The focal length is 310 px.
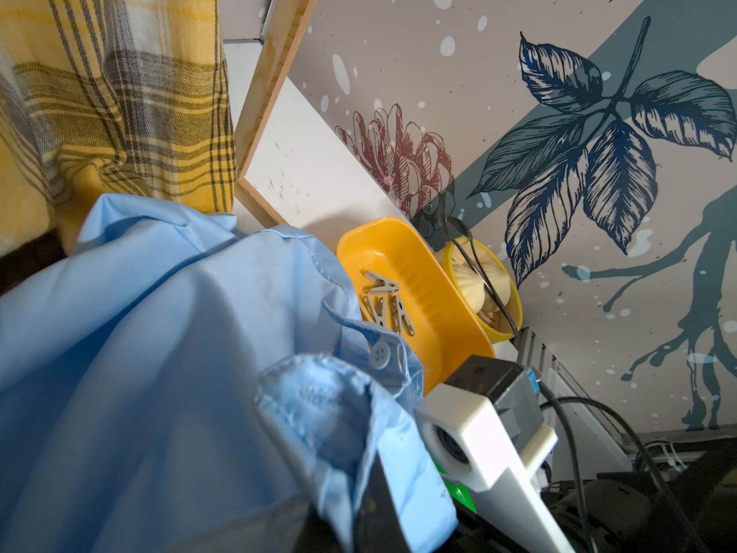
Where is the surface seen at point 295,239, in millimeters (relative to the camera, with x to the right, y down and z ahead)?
(-51, -24, 210)

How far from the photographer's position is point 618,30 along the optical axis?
39.2 centimetres

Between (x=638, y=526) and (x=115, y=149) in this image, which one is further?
(x=115, y=149)

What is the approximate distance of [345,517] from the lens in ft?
0.202

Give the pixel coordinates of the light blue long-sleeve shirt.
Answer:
(118, 358)

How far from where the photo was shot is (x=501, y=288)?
514 millimetres

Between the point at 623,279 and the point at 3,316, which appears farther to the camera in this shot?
the point at 623,279

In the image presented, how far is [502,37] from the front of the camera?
442 mm

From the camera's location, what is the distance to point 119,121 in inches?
8.24

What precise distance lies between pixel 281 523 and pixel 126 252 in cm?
14.1

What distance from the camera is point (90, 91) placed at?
7.31 inches

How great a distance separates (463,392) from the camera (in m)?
0.135

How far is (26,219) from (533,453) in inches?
10.22

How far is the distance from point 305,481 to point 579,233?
58.3 cm

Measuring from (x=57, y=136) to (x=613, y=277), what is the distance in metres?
0.705

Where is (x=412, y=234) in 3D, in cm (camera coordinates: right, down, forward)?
(5.9, -5.5, 44.0)

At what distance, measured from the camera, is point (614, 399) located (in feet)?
2.085

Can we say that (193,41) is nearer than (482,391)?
No
